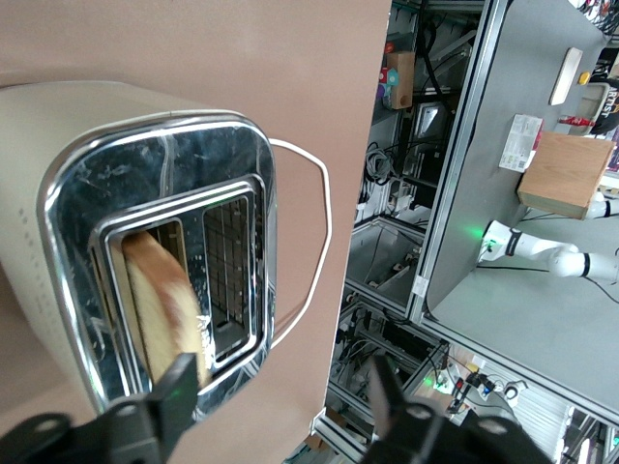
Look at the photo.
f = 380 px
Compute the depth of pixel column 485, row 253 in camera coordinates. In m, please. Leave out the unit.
1.932

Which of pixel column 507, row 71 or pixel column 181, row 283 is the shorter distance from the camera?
pixel column 181, row 283

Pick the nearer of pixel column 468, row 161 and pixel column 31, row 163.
pixel column 31, row 163

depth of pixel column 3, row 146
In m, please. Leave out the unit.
0.215

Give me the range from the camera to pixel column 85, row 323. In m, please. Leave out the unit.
0.203

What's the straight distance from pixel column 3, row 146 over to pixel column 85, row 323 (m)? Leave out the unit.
0.114

